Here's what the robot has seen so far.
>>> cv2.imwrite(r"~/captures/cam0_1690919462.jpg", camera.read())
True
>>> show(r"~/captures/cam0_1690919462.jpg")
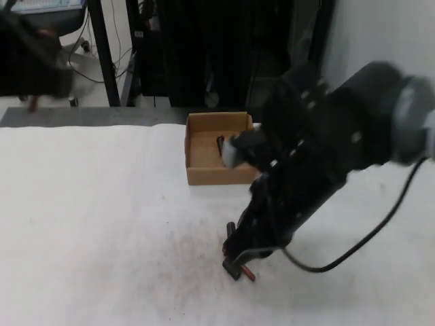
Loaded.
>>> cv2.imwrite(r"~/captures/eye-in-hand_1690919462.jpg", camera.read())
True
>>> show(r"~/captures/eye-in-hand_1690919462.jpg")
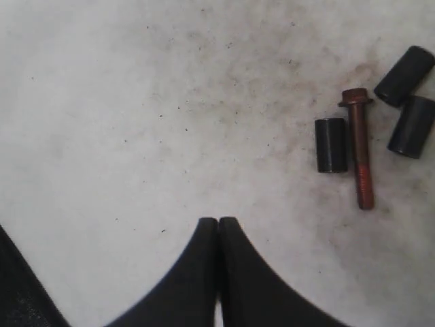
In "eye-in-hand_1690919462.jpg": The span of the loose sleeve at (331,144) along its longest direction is 0.034 metres.
